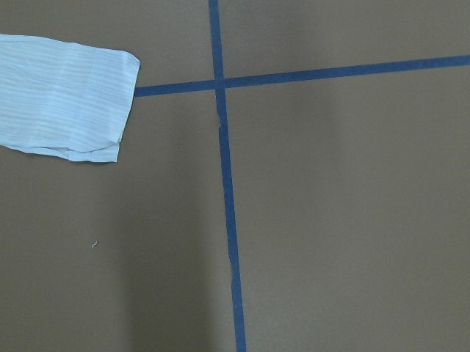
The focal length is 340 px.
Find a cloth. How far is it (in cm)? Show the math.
Pixel: (67, 92)
Edges: (52, 155), (71, 43)
Apparent size = √((71 − 52)² + (155 − 43)²) = 114 px
Physical size ≈ 11.9 cm
Distance from the camera = focal length × physical size / apparent size = 340 × 11.9 / 114 = 35.5 cm
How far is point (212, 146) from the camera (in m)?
0.345
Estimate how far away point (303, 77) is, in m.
0.344
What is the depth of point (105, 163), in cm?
35.0
